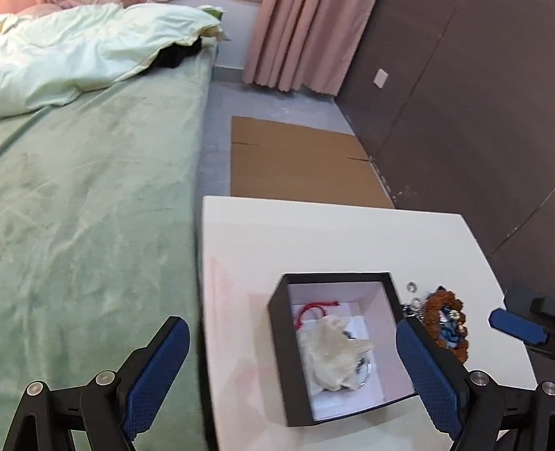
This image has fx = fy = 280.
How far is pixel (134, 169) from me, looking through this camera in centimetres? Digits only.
32.9

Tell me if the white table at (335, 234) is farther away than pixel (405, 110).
No.

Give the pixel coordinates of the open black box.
(289, 362)

